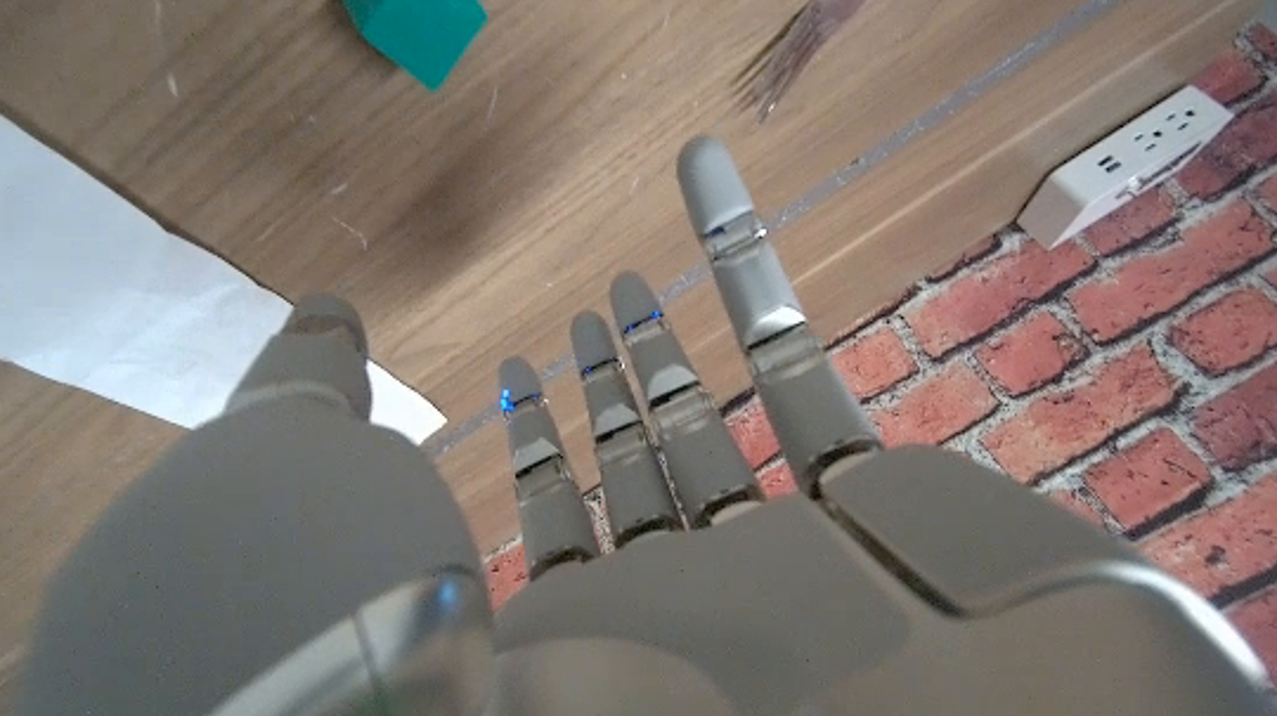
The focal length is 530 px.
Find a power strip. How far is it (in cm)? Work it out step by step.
Position in the image: (1133, 152)
Endpoints: (1106, 138), (1140, 189)
Size in the image = sqrt((1140 - 1106)^2 + (189 - 138)^2) = 61 px
Physical size ≈ 5.2 cm
Depth = focal length * physical size / size in the image = 530 * 5.2 / 61 = 45.2 cm
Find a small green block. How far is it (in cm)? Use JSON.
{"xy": [412, 20], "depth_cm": 14.3}
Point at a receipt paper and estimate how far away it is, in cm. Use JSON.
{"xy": [36, 237], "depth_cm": 16.1}
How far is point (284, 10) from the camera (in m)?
0.148
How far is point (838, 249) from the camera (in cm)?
42.3
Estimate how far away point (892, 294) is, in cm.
56.4
